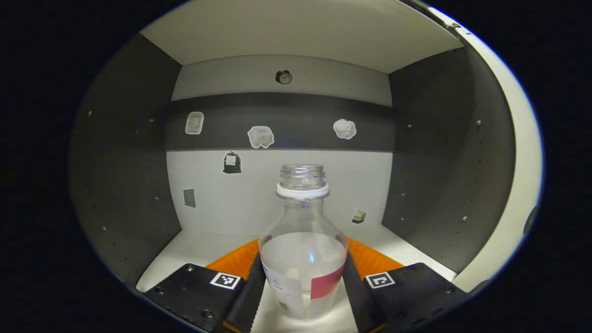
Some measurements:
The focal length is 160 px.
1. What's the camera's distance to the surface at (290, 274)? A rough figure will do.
~0.08 meters
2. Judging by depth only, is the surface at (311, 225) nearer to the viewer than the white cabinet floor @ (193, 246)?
yes
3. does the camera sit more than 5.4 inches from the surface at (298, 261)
no
